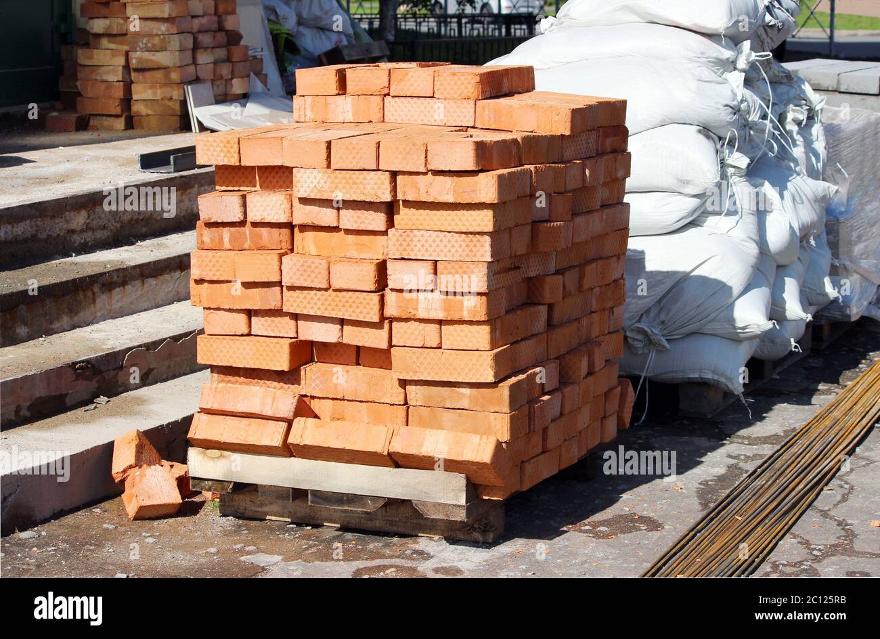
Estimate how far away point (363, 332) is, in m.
5.41
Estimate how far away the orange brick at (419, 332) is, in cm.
530.1
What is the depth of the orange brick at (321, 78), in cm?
596.5
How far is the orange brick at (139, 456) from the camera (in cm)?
585.2
